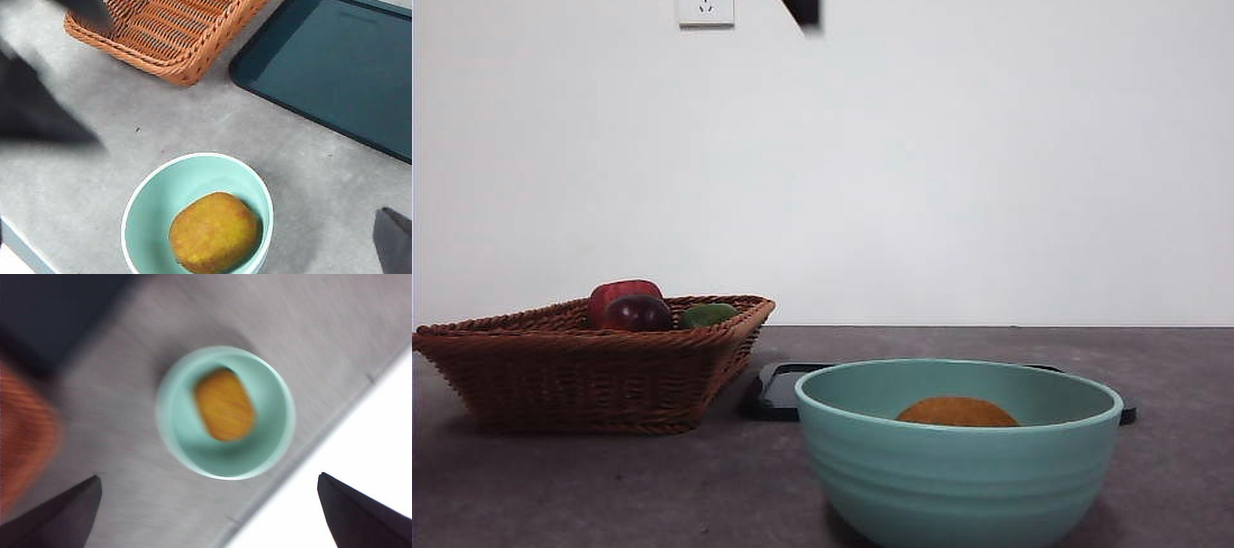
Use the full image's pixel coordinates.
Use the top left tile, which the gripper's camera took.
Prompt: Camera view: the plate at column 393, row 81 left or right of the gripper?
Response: right

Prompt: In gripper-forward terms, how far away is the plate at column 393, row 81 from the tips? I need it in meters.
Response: 0.347

